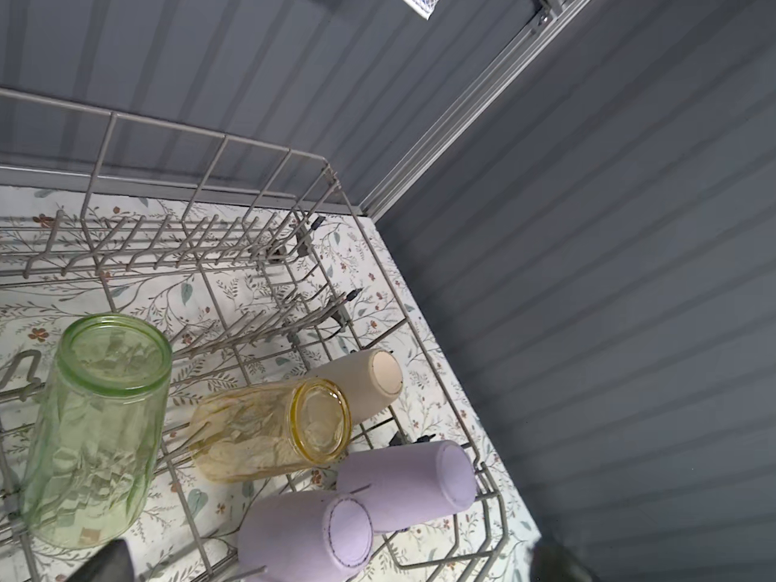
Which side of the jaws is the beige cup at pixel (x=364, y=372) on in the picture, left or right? right
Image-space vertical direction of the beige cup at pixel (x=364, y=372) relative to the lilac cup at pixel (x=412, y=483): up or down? up
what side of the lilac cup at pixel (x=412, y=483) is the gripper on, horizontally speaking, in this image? left
